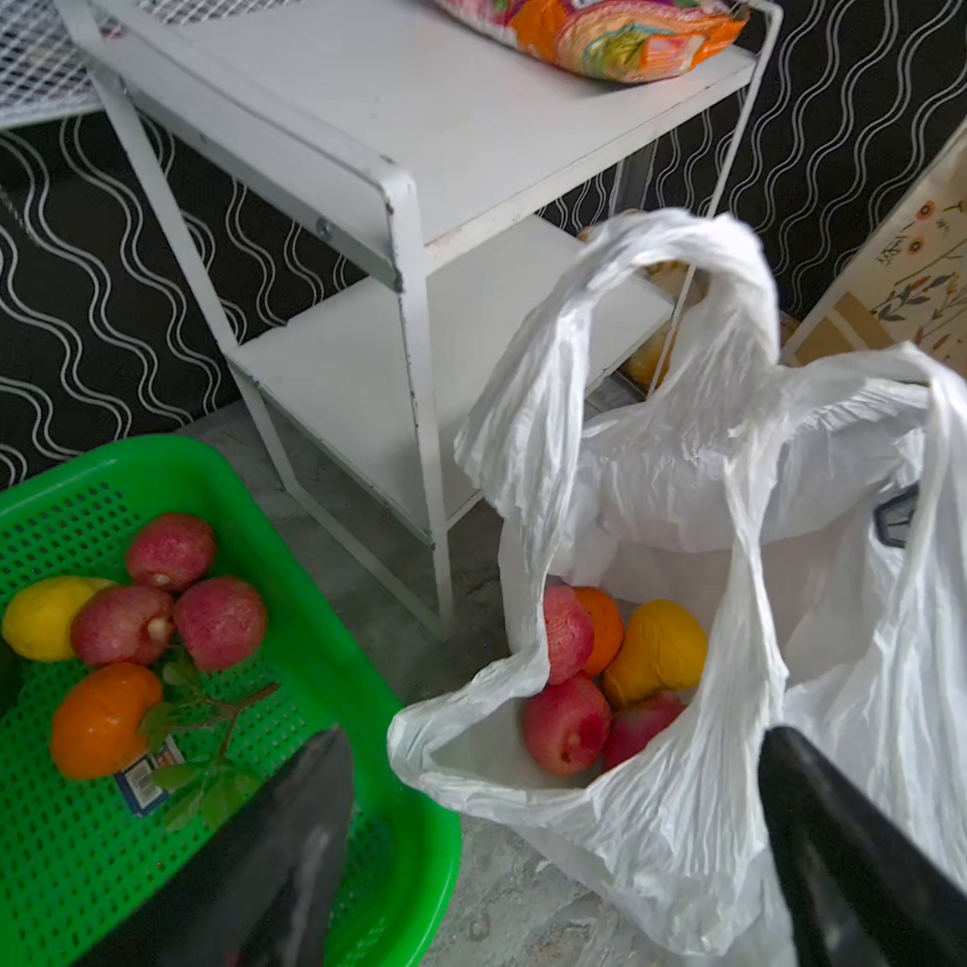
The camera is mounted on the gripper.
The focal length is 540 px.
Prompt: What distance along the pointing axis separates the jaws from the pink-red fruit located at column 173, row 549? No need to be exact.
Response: 27 cm

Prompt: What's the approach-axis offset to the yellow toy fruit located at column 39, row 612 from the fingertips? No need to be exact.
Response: 22 cm

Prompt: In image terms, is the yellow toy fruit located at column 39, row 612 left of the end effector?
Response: yes

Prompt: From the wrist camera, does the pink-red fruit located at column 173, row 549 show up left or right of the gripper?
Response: left

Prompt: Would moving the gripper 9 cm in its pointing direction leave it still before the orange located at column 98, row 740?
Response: yes

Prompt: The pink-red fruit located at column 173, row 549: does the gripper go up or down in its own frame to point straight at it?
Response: down

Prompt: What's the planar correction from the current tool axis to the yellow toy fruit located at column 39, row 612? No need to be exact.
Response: left 35 cm and down 16 cm

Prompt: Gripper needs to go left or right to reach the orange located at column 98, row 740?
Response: left

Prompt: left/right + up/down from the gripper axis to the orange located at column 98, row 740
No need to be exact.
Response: left 27 cm and down 20 cm

